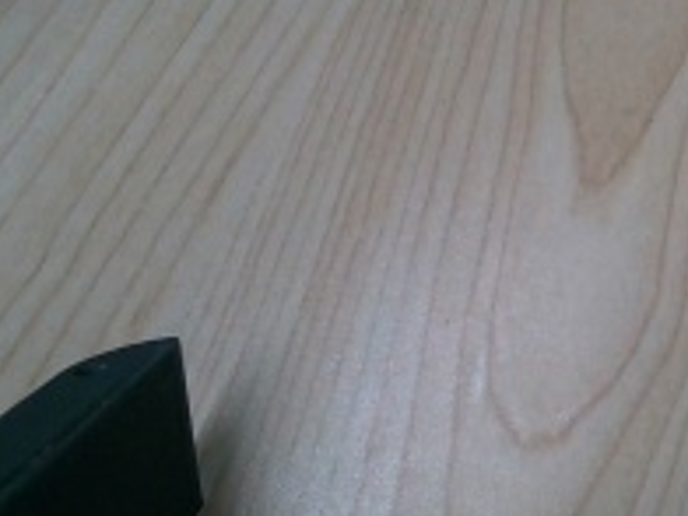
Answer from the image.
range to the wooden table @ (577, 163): 123 millimetres.
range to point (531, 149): 126 millimetres.
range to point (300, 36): 146 millimetres.
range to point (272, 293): 119 millimetres.
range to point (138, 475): 77 millimetres.
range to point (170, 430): 83 millimetres.
